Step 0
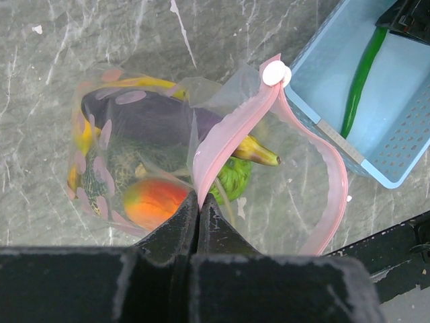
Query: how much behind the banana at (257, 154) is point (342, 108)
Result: 0.213 metres
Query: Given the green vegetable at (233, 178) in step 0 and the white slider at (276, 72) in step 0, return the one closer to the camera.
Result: the white slider
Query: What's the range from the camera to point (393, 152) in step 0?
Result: 0.420 metres
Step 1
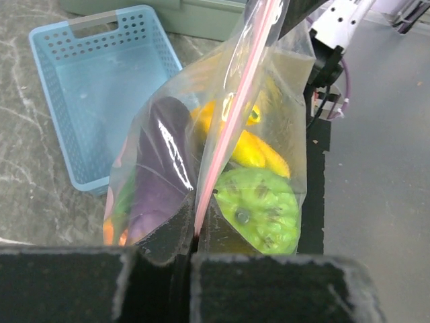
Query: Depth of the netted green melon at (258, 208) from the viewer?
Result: 0.175 metres
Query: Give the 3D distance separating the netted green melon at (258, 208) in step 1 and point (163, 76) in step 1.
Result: 0.448 metres
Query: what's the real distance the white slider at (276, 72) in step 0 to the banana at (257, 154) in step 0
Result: 0.080 metres
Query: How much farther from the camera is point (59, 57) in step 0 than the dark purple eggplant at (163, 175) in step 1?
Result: 0.218 metres
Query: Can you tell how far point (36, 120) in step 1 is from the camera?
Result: 0.501 metres
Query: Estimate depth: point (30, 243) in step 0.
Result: 0.379 metres
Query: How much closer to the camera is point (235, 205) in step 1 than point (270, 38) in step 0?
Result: 0.249 metres
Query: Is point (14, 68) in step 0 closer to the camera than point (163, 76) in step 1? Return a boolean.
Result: true
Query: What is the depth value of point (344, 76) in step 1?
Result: 0.620 metres
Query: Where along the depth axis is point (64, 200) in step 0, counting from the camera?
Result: 0.383 metres
